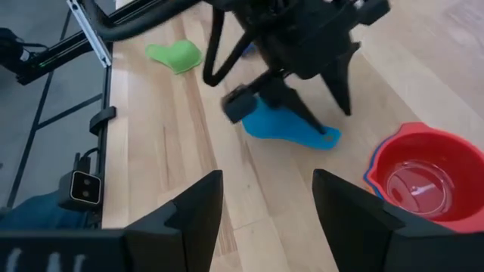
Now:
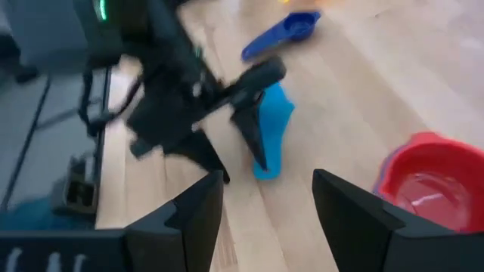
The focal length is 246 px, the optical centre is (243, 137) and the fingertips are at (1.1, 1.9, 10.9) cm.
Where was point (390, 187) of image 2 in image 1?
[379, 176]
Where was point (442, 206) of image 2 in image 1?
[428, 192]
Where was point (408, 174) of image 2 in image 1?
[397, 162]
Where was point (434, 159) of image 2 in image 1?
[421, 147]
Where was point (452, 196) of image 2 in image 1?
[439, 182]
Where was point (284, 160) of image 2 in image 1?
[281, 153]
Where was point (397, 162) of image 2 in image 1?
[386, 152]
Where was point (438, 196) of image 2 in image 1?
[425, 183]
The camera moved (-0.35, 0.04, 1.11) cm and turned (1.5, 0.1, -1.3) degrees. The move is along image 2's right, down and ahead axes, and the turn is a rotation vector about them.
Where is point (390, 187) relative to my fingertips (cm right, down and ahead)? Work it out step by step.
In image 1: (379, 176)
Lens distortion: small
With the camera's turn undone = (379, 176) rotated by (-1.5, -0.1, 1.3) degrees = (378, 186)
Shift in x = 378 - 390 = -12 px
Pixels from centre = 378 - 243 = 135 px
Depth = (focal length · move right - pixels from centre · move ahead) / shift = (246 · (-0.35) - 135 · 1.11) / (-12) = (-86.1 - 149.85) / (-12) = -235.95 / (-12) = 19.7 cm
Right of the camera ≈ 12.0 cm
Down from the camera ≈ 4.1 cm
Offset = (right, down, depth) - fingertips = (12.0, 4.1, 19.7) - (1.1, 1.9, 10.9) = (10.9, 2.2, 8.8) cm
Between the fingers? no
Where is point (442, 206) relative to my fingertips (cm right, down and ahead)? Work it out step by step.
In image 1: (428, 192)
Lens distortion: small
With the camera's turn undone = (428, 192) rotated by (-1.5, -0.1, 1.3) degrees = (427, 203)
Shift in x = 427 - 442 = -15 px
Pixels from centre = 427 - 243 = 184 px
Depth = (focal length · move right - pixels from centre · move ahead) / shift = (246 · (-0.35) - 184 · 1.11) / (-15) = (-86.1 - 204.24) / (-15) = -290.34 / (-15) = 19.4 cm
Right of the camera ≈ 16.0 cm
Down from the camera ≈ 5.5 cm
Offset = (right, down, depth) - fingertips = (16.0, 5.5, 19.4) - (1.1, 1.9, 10.9) = (14.9, 3.6, 8.5) cm
Between the fingers? no
